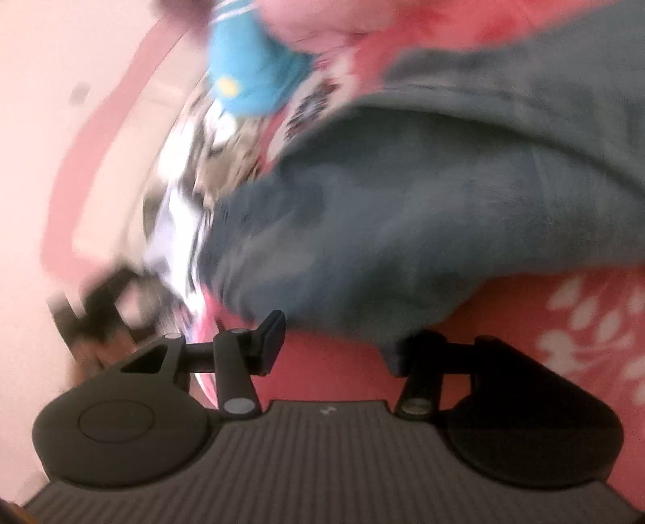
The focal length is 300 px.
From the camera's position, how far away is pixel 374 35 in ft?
1.281

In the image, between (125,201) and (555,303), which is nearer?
(555,303)

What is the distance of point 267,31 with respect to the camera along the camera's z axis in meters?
0.397

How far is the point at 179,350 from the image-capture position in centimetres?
7.6

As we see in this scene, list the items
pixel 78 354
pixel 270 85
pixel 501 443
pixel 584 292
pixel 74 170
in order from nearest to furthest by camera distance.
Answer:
pixel 501 443
pixel 584 292
pixel 78 354
pixel 270 85
pixel 74 170

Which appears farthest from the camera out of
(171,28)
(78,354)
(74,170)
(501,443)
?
(171,28)

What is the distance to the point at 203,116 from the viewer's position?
0.773 meters

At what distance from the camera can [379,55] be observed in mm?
347

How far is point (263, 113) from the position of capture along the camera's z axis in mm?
611

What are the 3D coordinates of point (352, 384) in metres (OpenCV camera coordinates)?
(0.017, 0.095, 0.196)

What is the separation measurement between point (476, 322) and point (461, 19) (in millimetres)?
305

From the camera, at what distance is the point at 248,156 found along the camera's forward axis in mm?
607

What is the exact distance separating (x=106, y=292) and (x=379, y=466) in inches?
13.83

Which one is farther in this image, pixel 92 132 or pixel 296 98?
pixel 92 132

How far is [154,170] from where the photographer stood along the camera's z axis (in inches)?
34.76

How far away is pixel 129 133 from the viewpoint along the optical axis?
0.846 metres

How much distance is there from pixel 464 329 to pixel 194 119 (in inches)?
35.31

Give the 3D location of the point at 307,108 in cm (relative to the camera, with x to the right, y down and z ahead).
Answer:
(-3.6, -24.7, 48.9)

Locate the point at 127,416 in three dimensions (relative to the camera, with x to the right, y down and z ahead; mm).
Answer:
(-41, 35, 45)

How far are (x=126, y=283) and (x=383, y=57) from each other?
17.04 inches

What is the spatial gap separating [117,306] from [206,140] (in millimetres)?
617

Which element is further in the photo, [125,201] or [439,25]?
[125,201]

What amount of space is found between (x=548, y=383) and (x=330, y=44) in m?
0.554
